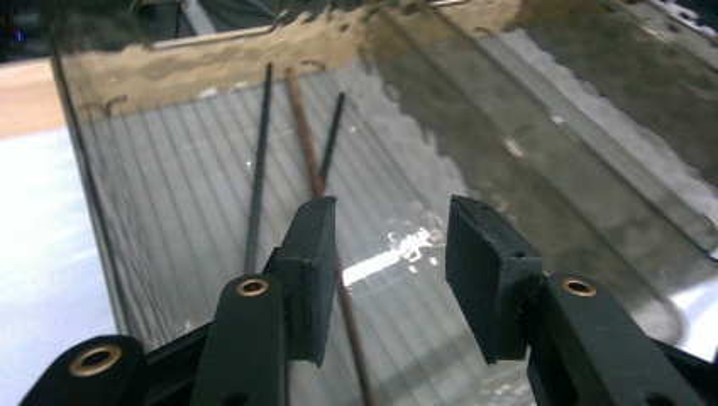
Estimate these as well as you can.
Between pixel (618, 164) and pixel (65, 137), the more distant from the lens is pixel (618, 164).
The camera sees pixel (347, 51) at a depth of 0.26 meters.
The camera is separated from the brown chopstick seen at (307, 142) by 0.23 meters.
